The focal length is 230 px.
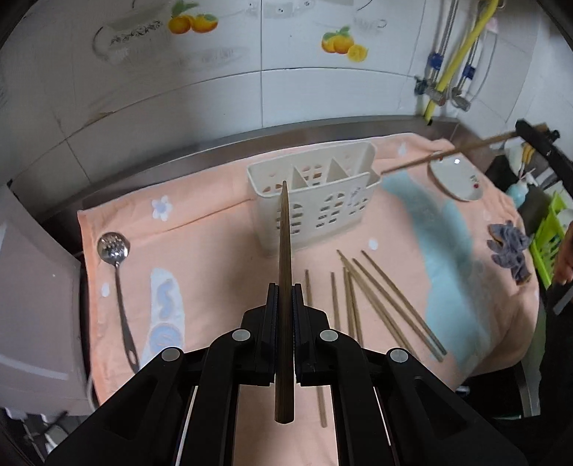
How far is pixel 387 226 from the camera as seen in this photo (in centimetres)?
40.5

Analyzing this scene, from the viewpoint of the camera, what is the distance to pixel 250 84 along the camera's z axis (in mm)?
294

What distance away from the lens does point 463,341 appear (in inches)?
10.85

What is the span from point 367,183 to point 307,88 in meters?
0.20

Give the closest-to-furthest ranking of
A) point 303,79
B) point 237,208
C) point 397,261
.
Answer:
point 303,79 < point 397,261 < point 237,208

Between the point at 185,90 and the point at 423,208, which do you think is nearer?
the point at 185,90

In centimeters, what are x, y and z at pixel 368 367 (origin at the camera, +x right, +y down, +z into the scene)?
(2.6, 4.3, 6.1)

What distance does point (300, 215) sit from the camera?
0.958 ft

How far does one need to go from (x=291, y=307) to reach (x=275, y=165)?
22.0 cm

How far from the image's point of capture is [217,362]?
63 millimetres

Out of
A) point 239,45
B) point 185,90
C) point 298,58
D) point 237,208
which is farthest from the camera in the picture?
point 237,208

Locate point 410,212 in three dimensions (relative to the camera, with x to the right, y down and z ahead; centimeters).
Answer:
(26.2, -4.3, 42.9)

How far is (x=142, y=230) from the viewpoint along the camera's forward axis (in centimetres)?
35.5

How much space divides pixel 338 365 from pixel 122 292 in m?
0.39

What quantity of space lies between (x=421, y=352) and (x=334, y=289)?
7.11 inches

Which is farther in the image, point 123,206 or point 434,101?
point 434,101

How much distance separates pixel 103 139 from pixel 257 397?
0.44 m

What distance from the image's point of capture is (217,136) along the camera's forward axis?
34.8 cm

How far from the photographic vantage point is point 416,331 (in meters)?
0.29

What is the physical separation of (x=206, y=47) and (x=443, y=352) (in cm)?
57.9

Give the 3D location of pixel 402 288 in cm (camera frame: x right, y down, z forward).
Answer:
(19.2, 9.2, 33.6)

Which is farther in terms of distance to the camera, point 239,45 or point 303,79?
point 303,79

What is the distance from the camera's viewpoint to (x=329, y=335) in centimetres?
7.8
